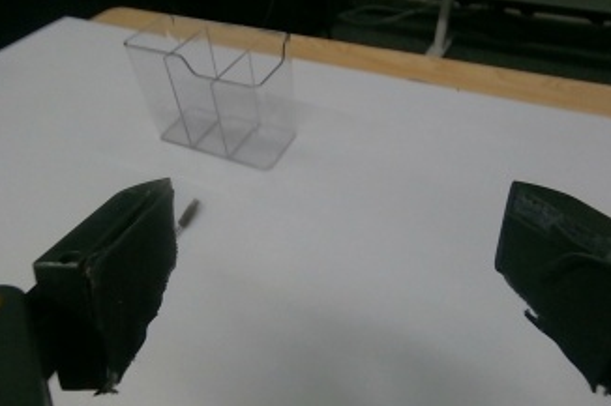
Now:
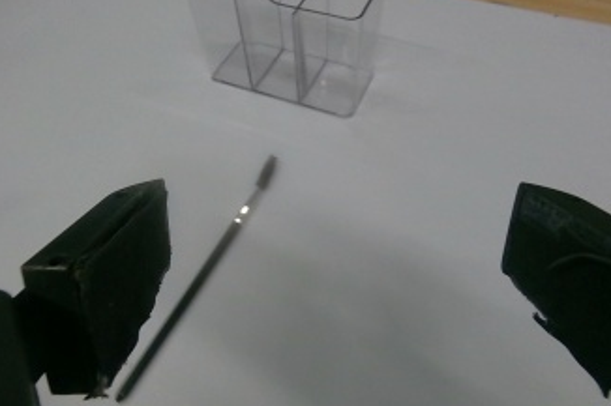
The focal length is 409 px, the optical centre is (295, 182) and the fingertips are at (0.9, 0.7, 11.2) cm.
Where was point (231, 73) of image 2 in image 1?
[177, 134]
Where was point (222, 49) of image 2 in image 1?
[169, 115]
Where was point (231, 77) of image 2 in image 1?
[177, 137]
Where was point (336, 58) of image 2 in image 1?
[267, 123]
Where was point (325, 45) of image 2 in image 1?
[256, 112]
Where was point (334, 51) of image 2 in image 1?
[265, 117]
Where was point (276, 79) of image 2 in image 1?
[214, 139]
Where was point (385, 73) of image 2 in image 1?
[305, 134]
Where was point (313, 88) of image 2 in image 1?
[243, 146]
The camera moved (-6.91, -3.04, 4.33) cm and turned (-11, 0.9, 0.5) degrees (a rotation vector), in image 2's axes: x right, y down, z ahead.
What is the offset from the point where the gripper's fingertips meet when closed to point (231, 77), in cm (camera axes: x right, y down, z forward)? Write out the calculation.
In image 1: (177, 137)
Lens distortion: small
Corrected for the turn = (177, 137) rotated by (11, -0.9, -0.5) degrees = (164, 55)
Parallax in x = 164 − 231 = -67 px
Pixels from centre = 164 − 295 = -131 px
Depth = (focal length × move right − pixels from centre × move ahead) ÷ parallax = (409 × (-6.91) − (-131) × 4.33) ÷ (-67) = (-2826.19 − (-567.23)) ÷ (-67) = -2258.96 ÷ (-67) = 33.7 cm
Right of the camera = (x − centre x) × depth ÷ focal length = (231 − 295) × 33.7 ÷ 409 = -5.3 cm
Down from the camera = (y − centre y) × depth ÷ focal length = (77 − 182) × 33.7 ÷ 409 = -8.7 cm
From the fingertips = (right, down, depth) − fingertips = (-5.3, -8.7, 33.7) − (0.9, 0.7, 11.2) = (-6.2, -9.4, 22.5) cm
Between the fingers? no
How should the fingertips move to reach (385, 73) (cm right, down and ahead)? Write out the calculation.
In image 1: (305, 134)
Lens distortion: small
Corrected for the turn = (305, 134) rotated by (11, -0.9, -0.5) degrees = (298, 51)
Parallax in x = 298 − 385 = -87 px
Pixels from centre = 298 − 295 = 3 px
Depth = (focal length × move right − pixels from centre × move ahead) ÷ parallax = (409 × (-6.91) − 3 × 4.33) ÷ (-87) = (-2826.19 − 12.99) ÷ (-87) = -2839.18 ÷ (-87) = 32.6 cm
Right of the camera = (x − centre x) × depth ÷ focal length = (385 − 295) × 32.6 ÷ 409 = 7.2 cm
Down from the camera = (y − centre y) × depth ÷ focal length = (73 − 182) × 32.6 ÷ 409 = -8.7 cm
From the fingertips = (right, down, depth) − fingertips = (7.2, -8.7, 32.6) − (0.9, 0.7, 11.2) = (6.3, -9.4, 21.4) cm
Between the fingers? no
